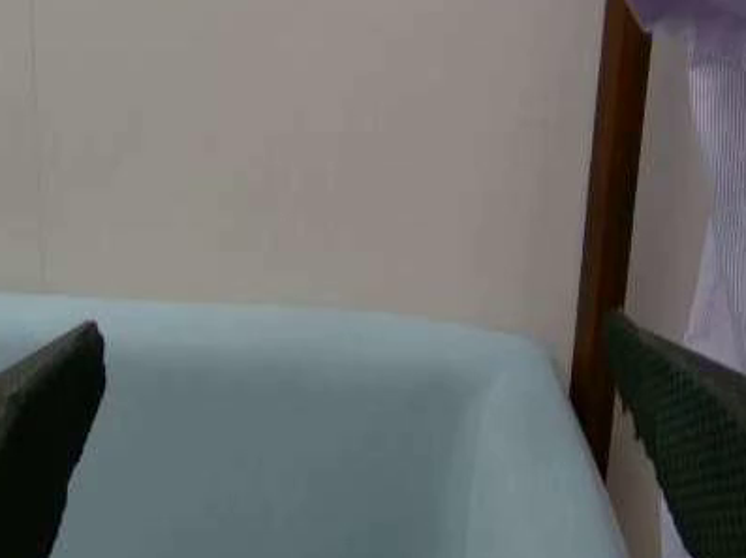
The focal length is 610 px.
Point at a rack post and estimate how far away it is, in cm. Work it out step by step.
Position in the image: (619, 175)
Opposite edges: (589, 181), (636, 185)
Span in pixels = √((636 − 589)² + (185 − 181)²) = 47 px
Real span ≈ 5.3 cm
Distance = focal length × real span ÷ span in pixels = 610 × 5.3 ÷ 47 = 68.8 cm
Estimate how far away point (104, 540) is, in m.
0.74
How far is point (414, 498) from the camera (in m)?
0.70
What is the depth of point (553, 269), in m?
0.71
